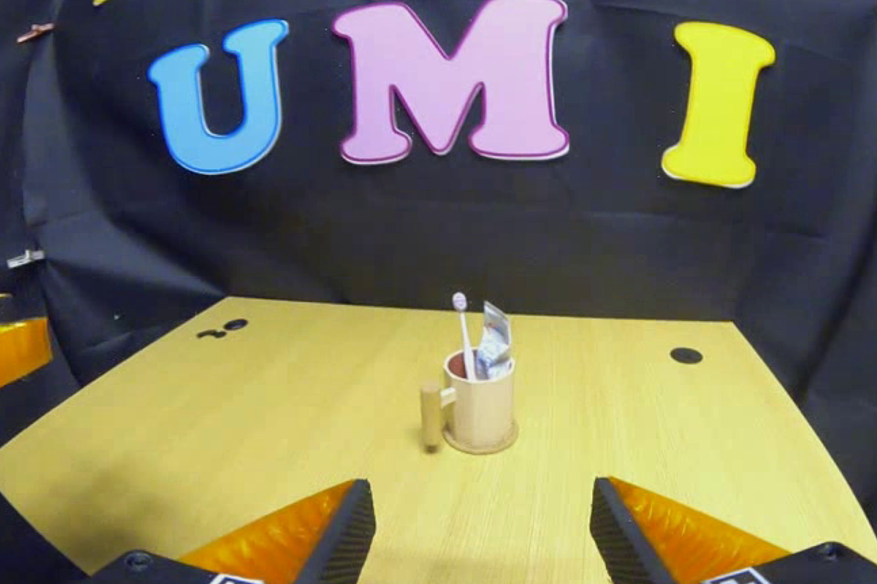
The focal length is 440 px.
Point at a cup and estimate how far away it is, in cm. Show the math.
Pixel: (469, 407)
Edge pixels: (422, 402), (513, 402)
Size in pixels = 513 − 422 = 91 px
Real size ≈ 9.9 cm
Distance = focal length × real size ÷ size in pixels = 440 × 9.9 ÷ 91 = 47.9 cm
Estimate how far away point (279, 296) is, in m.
0.892
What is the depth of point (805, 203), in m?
0.573
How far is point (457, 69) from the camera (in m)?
0.579
